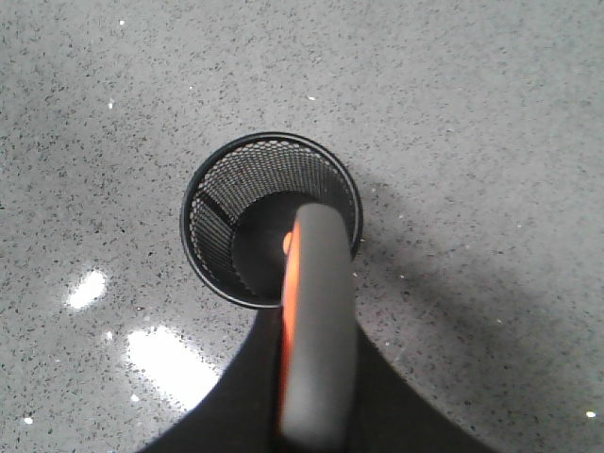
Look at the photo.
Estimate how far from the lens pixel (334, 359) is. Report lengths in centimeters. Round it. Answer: ~7 centimeters
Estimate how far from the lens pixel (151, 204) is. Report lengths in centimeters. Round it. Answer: ~33 centimeters
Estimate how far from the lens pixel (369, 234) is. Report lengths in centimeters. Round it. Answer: ~32 centimeters
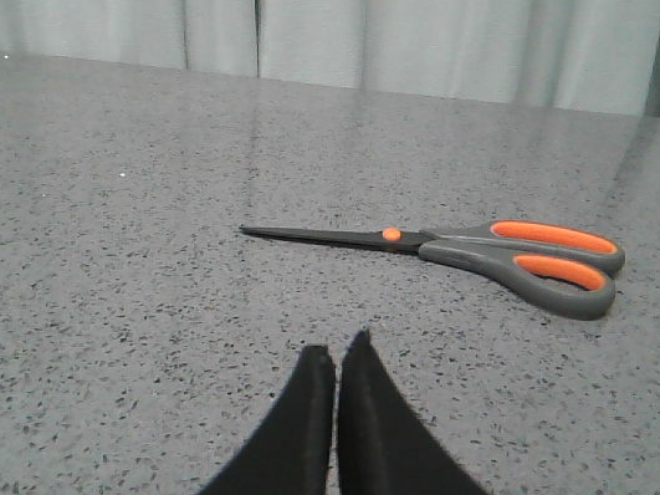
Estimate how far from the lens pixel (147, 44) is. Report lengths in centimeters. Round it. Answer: ~61 centimeters
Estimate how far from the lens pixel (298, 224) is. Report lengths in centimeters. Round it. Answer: ~35 centimeters
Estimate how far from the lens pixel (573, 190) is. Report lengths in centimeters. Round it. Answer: ~43 centimeters
